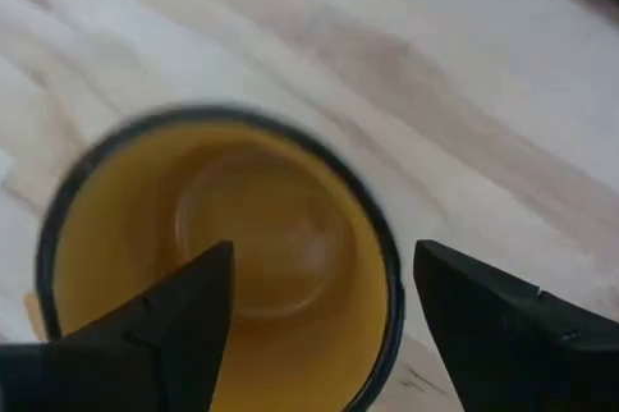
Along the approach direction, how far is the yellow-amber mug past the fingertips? About 10.0 cm
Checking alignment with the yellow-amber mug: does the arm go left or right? Left
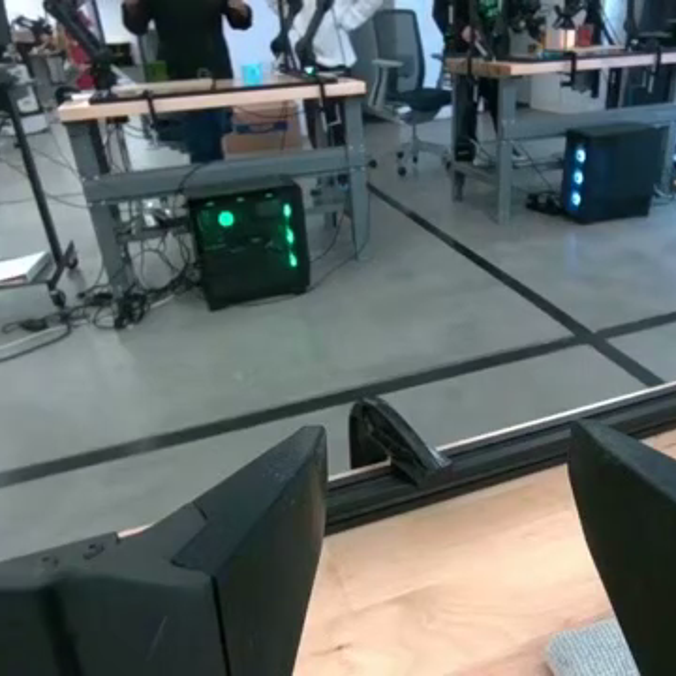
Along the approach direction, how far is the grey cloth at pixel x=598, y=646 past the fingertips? About 9.1 cm
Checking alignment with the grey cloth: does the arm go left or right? Right
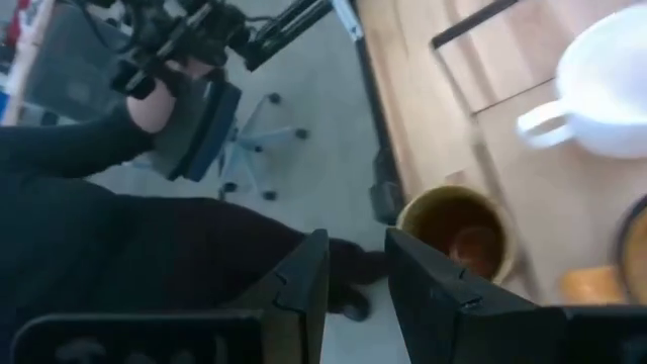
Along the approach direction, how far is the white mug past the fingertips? About 13.6 cm
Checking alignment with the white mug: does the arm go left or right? Right
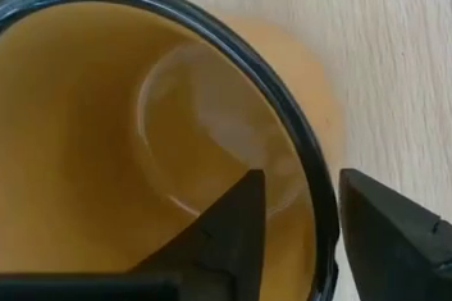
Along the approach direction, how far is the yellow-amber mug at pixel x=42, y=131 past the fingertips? About 3.4 cm
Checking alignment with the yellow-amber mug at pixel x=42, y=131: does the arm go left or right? Left
